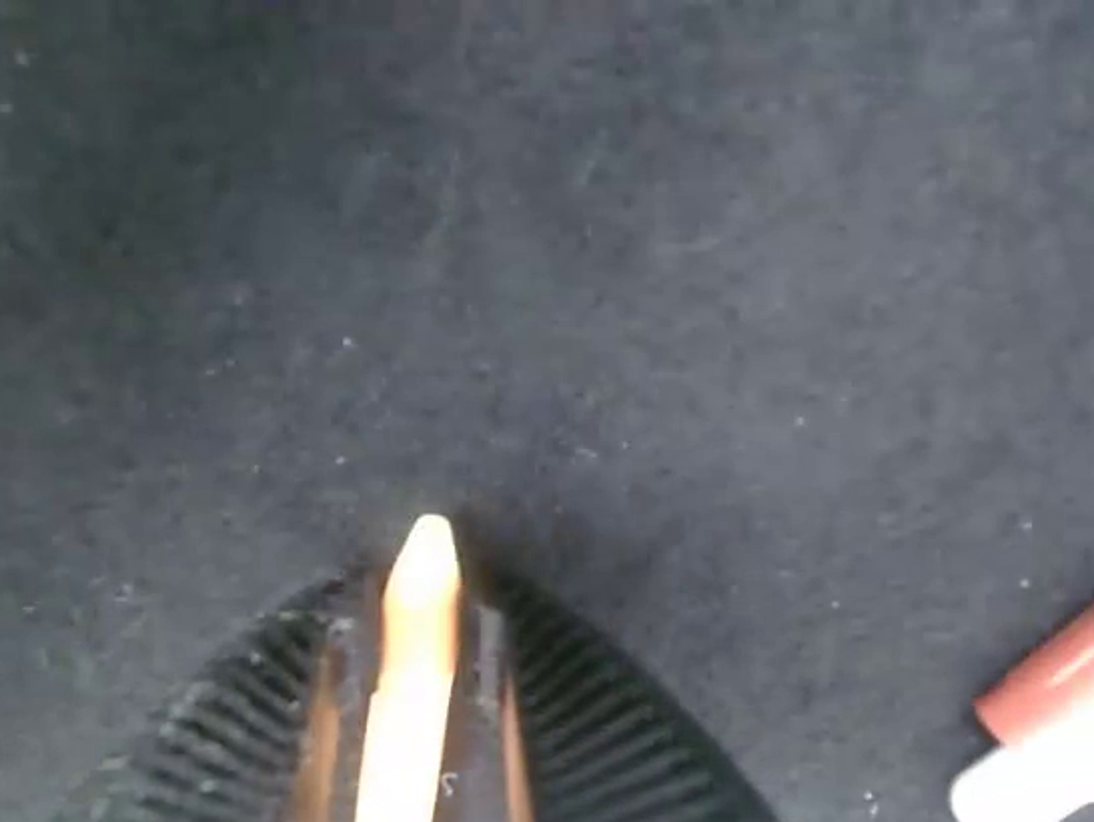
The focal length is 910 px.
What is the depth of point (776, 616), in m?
0.121
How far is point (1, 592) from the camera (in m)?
0.126
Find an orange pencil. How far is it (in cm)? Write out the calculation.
Pixel: (411, 684)
Edges: (366, 735), (443, 745)
Span in the image = sqrt((443 - 366)^2 + (745 - 735)^2) = 78 px
Real span: about 1.1 cm
Distance from the camera = focal length * real span / span in the image = 910 * 1.1 / 78 = 12.8 cm
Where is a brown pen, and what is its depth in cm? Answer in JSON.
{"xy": [1058, 672], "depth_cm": 12.0}
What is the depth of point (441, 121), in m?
0.092
